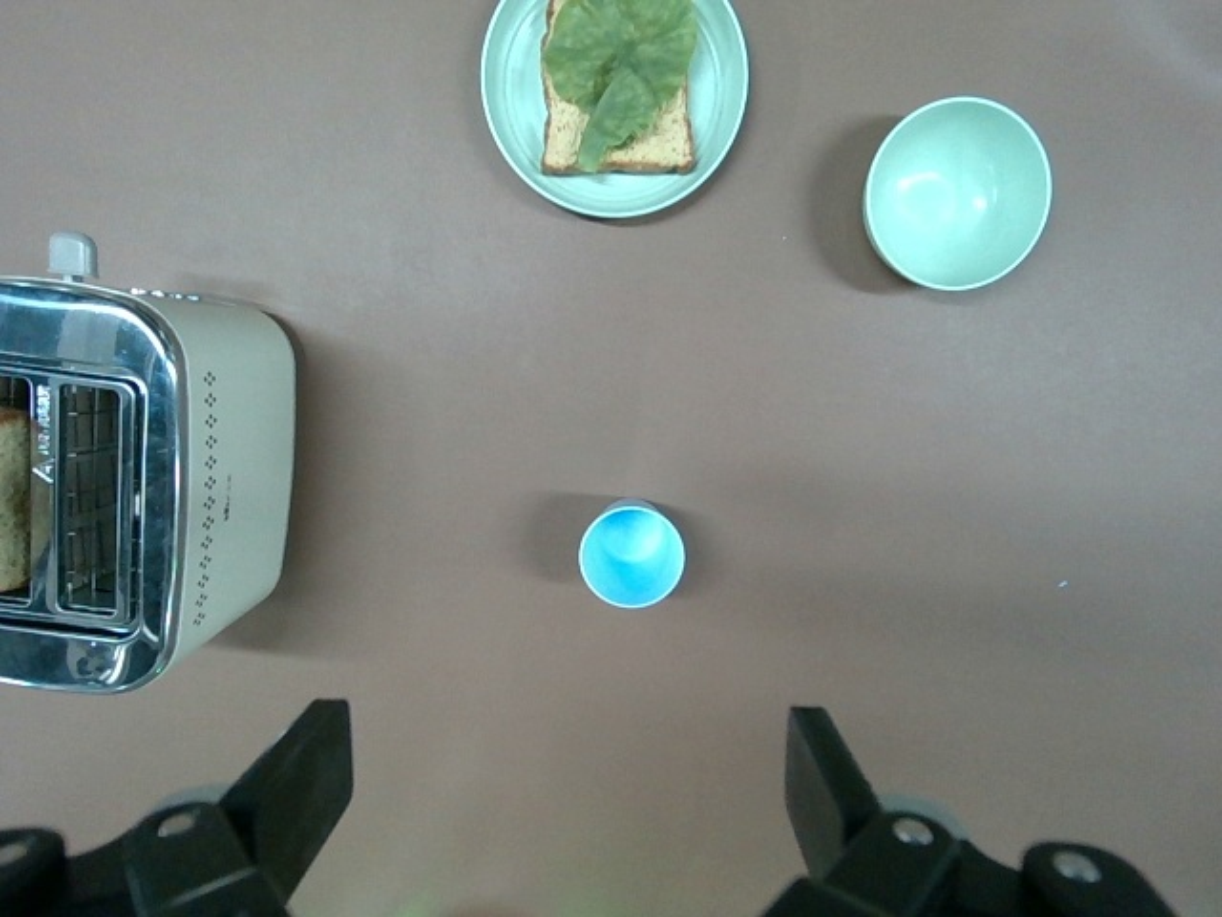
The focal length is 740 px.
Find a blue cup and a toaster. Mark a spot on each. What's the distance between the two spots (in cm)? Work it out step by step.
Blue cup: at (632, 554), depth ≈ 62.4 cm
Toaster: at (136, 490), depth ≈ 44.1 cm
Offset in the image plane ≈ 30.8 cm
Depth offset = 62.4 - 44.1 = 18.3 cm
Straight-line distance = √(offset in the image plane² + depth offset²) = √(30.8² + 18.3²) = 35.8 cm
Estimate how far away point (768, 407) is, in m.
0.612
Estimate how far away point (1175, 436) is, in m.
0.617
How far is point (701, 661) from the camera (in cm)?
64.7
